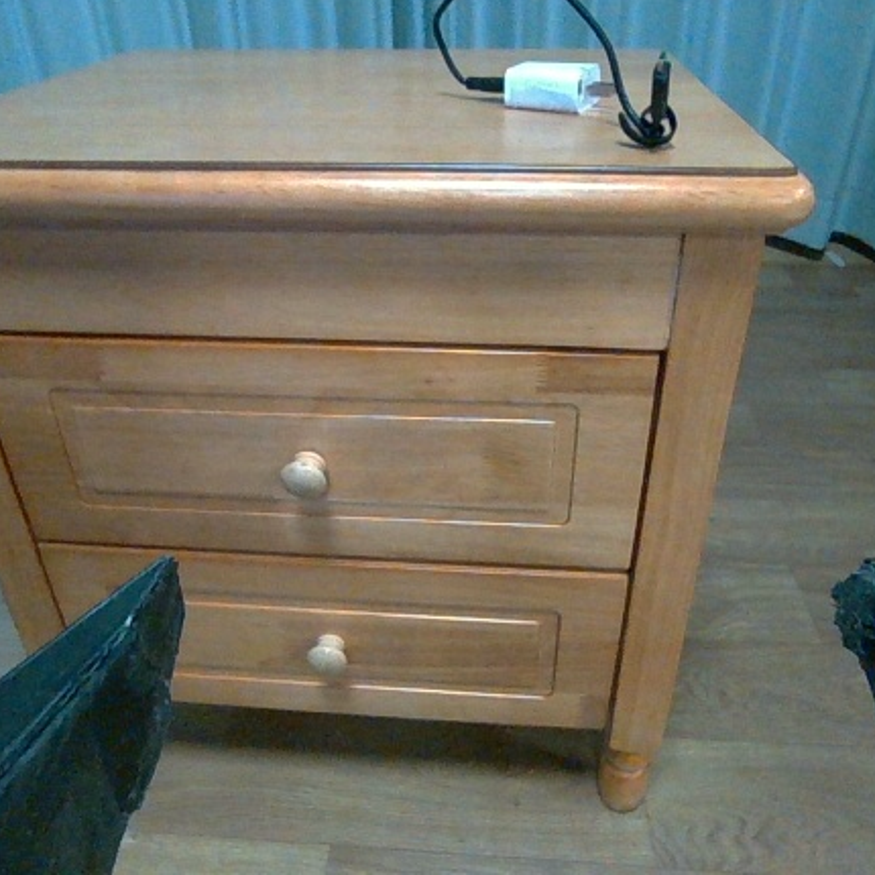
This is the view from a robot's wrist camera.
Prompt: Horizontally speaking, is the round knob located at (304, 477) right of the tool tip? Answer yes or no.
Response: no

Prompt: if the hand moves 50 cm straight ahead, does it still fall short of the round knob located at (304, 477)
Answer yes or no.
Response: no

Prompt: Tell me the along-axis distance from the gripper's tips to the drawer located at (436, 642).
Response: 29.6 cm

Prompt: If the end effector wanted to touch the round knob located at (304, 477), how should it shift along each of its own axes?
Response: left 7.9 cm, down 18.6 cm and forward 27.9 cm

